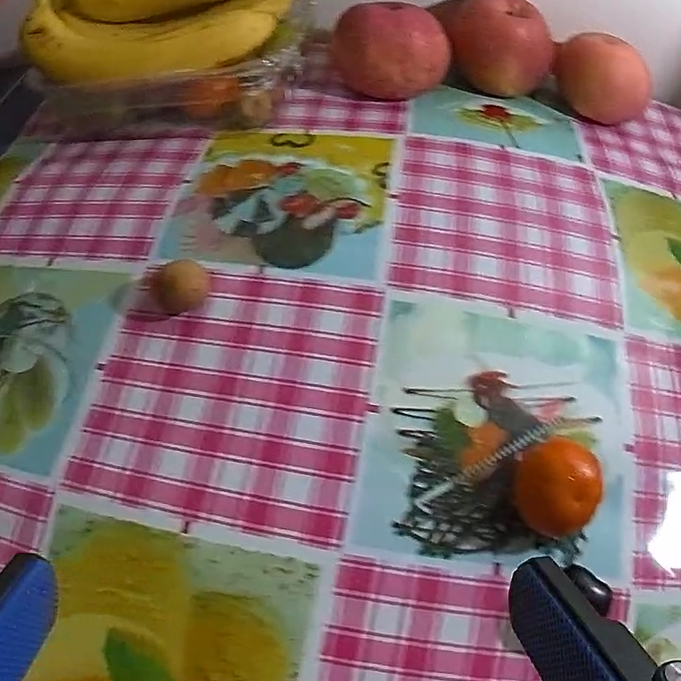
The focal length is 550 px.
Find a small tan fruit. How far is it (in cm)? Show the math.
Position in the image: (182, 282)
Edge pixels: (155, 298), (207, 272)
Size in the image = √((207 − 155)² + (298 − 272)²) = 58 px
Physical size ≈ 2.7 cm
Depth = focal length × physical size / size in the image = 550 × 2.7 / 58 = 25.6 cm
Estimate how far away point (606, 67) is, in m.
0.27
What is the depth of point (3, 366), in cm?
25.9
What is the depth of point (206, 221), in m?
0.28
